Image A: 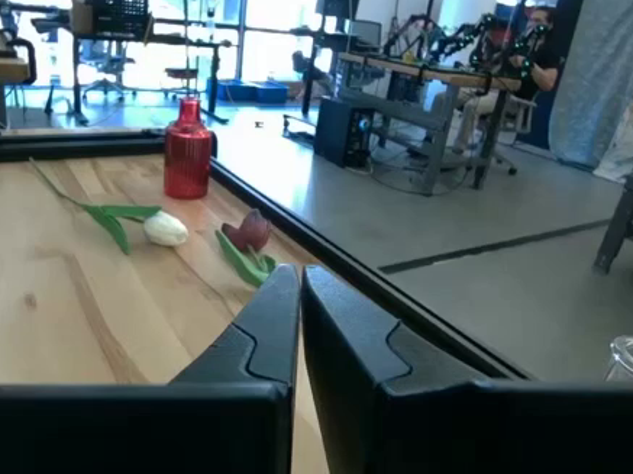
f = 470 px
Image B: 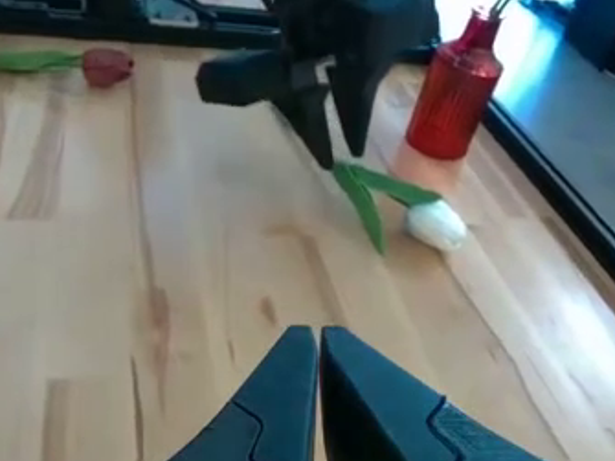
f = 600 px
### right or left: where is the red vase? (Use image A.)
left

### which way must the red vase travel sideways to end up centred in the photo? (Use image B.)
left

